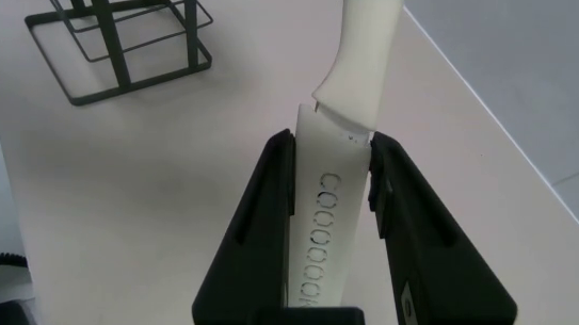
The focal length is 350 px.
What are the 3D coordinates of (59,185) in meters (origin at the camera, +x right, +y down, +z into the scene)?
(-0.193, 0.019, 0.302)

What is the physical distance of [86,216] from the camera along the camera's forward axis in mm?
296

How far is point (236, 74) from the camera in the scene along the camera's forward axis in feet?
1.311

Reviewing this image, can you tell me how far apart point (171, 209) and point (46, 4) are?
0.283m

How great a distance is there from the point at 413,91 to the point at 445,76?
0.247 ft

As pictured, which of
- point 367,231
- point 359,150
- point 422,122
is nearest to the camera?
point 359,150

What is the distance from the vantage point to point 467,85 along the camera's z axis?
1.652 ft

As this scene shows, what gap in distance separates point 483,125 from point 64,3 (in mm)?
545

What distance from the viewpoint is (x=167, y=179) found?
325 mm

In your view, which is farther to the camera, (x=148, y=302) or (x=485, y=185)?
(x=485, y=185)

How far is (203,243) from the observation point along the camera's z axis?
30.7 cm

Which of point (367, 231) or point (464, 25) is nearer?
point (367, 231)

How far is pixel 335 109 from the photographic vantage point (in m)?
0.108

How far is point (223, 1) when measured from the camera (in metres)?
0.449

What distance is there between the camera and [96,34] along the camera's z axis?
0.390 metres

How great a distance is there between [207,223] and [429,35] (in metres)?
0.448

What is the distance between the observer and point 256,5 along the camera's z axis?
46.0 centimetres

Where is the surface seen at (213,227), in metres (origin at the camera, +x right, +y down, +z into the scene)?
(-0.067, 0.058, 0.316)

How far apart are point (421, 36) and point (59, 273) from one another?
0.539 m

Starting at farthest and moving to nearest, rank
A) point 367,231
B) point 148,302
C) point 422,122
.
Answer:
1. point 422,122
2. point 367,231
3. point 148,302

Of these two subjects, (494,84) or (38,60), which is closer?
(38,60)

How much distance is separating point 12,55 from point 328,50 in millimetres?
343

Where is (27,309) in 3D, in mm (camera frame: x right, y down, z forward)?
(-489, 275, 685)
